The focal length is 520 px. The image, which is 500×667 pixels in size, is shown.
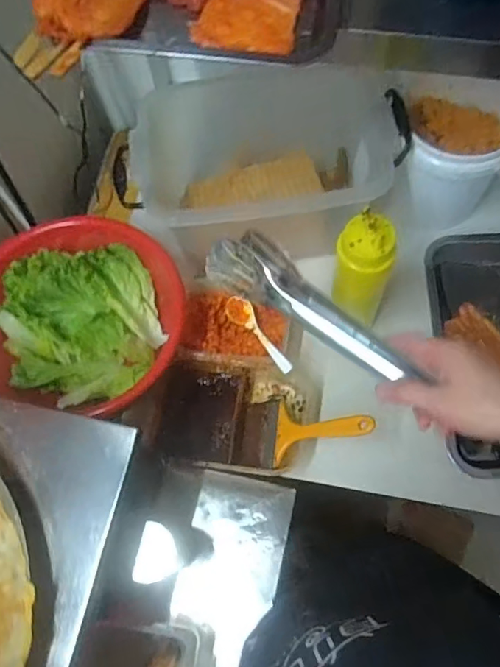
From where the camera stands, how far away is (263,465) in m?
0.646

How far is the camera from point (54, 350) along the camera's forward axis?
731 millimetres

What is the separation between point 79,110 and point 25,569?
62.2cm

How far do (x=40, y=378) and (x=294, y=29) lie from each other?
0.509 m

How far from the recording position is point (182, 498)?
65.4 centimetres

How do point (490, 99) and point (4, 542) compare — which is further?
point (490, 99)

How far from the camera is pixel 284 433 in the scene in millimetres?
644

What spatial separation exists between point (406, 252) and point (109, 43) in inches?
19.98

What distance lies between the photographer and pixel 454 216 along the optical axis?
785 mm

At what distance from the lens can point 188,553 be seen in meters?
0.631

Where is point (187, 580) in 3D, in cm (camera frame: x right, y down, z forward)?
(-7.9, 31.1, 62.3)

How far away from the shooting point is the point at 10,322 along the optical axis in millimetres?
712

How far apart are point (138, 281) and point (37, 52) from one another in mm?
327

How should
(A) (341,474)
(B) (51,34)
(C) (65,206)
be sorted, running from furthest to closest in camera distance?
(C) (65,206), (A) (341,474), (B) (51,34)

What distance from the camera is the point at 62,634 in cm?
45.1

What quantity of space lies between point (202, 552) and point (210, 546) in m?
0.013

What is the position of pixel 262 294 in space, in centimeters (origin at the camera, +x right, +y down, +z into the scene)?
(1.1, -3.3, 45.5)

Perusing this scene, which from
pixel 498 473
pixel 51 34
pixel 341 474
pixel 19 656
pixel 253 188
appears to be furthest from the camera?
pixel 253 188

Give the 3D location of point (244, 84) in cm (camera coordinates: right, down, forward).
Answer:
(-0.6, -38.2, 84.7)

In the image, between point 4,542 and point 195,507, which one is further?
point 195,507

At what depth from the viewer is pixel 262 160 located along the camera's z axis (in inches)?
34.28

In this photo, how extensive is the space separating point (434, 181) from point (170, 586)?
642mm

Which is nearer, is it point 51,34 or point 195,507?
point 51,34
